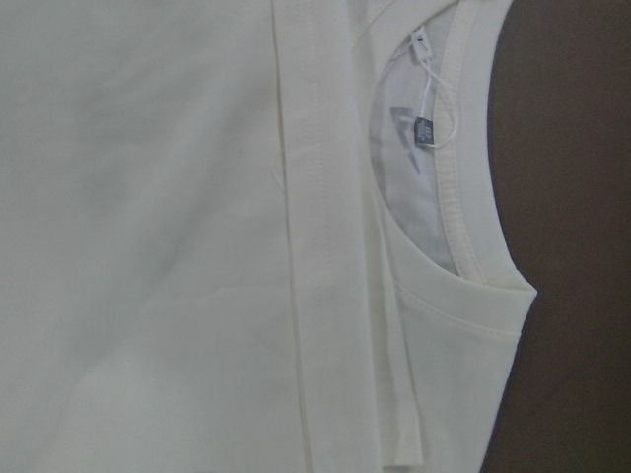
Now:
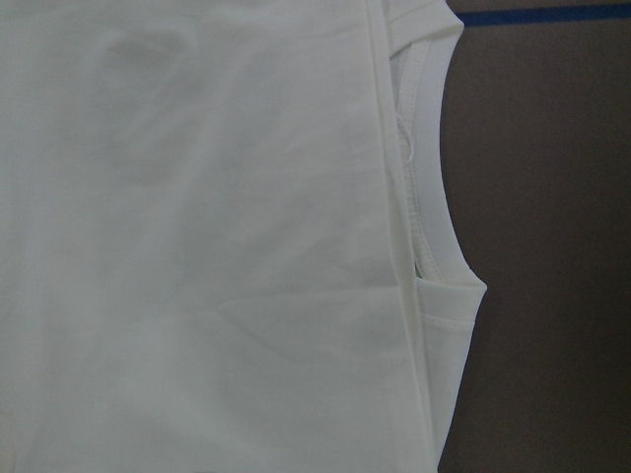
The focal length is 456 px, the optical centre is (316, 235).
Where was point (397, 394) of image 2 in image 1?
[425, 414]
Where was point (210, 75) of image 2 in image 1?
[217, 22]
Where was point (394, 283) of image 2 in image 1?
[427, 281]
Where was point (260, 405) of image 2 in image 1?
[259, 420]
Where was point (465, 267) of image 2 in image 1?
[511, 267]
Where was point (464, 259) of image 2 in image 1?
[511, 258]
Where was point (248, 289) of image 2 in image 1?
[251, 279]
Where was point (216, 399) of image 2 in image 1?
[205, 411]
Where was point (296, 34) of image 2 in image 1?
out of view
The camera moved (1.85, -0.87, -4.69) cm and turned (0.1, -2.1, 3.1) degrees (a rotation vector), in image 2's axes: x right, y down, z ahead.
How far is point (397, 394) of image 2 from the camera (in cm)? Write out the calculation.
Same point in image 1: (425, 414)
Lens distortion: small
With the camera's turn undone = (425, 414) rotated by (-0.1, 2.1, -3.1) degrees = (453, 410)
Shift in x = 453 − 397 = 56 px
Pixels from centre = 453 − 316 = 137 px
Depth = (focal length × move right − pixels from centre × move ahead) ÷ shift = (456 × 1.85 − 137 × (-4.69)) ÷ 56 = (843.6 − (-642.53)) ÷ 56 = 1486.13 ÷ 56 = 26.5 cm
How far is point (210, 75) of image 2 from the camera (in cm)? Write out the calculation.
Same point in image 1: (217, 22)
Lens distortion: small
With the camera's turn undone = (217, 22) rotated by (-0.1, 2.1, -3.1) degrees = (223, 30)
Shift in y = 30 − 75 = -45 px
Pixels from centre = 30 − 235 = -205 px
Depth = (focal length × move down − pixels from centre × move ahead) ÷ shift = (456 × (-0.87) − (-205) × (-4.69)) ÷ (-45) = (-396.72 − 961.45) ÷ (-45) = -1358.17 ÷ (-45) = 30.2 cm
